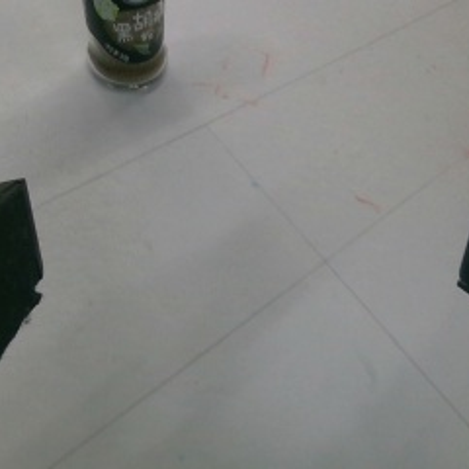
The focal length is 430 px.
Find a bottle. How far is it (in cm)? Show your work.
Pixel: (126, 45)
Edge pixels: (87, 45), (163, 40)
Span in pixels = sqrt((163 - 87)**2 + (45 - 40)**2) = 76 px
True span ~ 3.7 cm
Distance from the camera = focal length * true span / span in pixels = 430 * 3.7 / 76 = 20.9 cm
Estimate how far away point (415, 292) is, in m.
0.193
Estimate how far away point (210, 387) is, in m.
0.162
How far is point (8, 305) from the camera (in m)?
0.078
